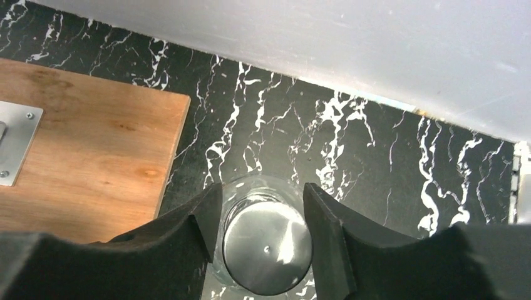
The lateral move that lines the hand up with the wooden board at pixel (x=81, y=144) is 22.3 cm to the left.
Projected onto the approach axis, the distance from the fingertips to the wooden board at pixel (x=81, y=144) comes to 14.3 cm.
